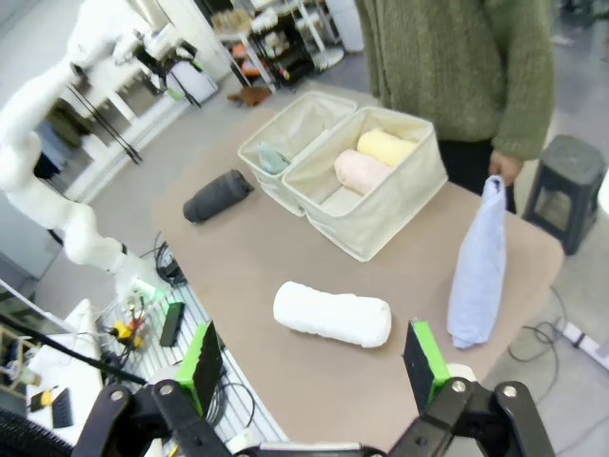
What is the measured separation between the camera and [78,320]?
3.857 feet

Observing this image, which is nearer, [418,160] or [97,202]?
[418,160]

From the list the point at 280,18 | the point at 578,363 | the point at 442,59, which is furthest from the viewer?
the point at 280,18

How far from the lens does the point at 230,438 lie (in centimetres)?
73.3

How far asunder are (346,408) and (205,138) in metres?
3.336

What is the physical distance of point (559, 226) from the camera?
1322 millimetres

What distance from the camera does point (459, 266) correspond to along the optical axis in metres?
0.518

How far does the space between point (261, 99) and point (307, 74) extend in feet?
1.787

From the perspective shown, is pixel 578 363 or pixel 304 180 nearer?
pixel 304 180

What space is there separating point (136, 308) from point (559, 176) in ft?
5.454

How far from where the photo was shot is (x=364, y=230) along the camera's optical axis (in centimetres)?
63.4

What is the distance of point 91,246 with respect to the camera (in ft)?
3.018

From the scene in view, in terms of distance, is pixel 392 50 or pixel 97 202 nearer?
pixel 392 50

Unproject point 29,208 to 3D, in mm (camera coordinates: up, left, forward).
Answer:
(84, 782, 754)

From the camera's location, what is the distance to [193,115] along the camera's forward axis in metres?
3.962

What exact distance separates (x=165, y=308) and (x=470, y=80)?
1.089 meters

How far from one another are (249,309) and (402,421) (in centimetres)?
40.4

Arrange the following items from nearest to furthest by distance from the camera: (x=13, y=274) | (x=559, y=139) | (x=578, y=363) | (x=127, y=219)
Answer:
(x=578, y=363)
(x=559, y=139)
(x=127, y=219)
(x=13, y=274)

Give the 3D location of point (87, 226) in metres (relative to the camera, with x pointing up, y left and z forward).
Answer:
(0.035, 0.669, 0.915)

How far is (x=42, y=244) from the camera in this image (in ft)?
11.934

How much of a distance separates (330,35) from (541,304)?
3.398m

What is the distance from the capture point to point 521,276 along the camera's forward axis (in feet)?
1.733

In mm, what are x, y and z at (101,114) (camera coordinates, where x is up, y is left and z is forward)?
(1550, 2574, 3646)
